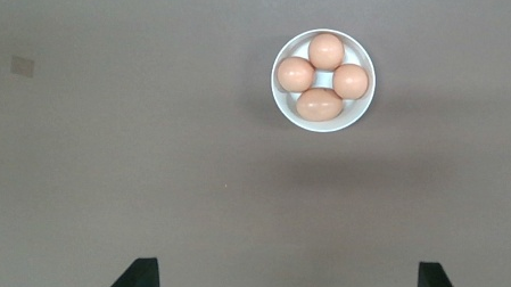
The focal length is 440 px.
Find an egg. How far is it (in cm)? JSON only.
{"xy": [316, 105], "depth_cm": 51.4}
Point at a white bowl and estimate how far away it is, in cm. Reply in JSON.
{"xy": [297, 48], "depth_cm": 52.7}
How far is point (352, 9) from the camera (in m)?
0.533
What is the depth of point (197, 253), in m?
0.610
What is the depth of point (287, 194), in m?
0.586
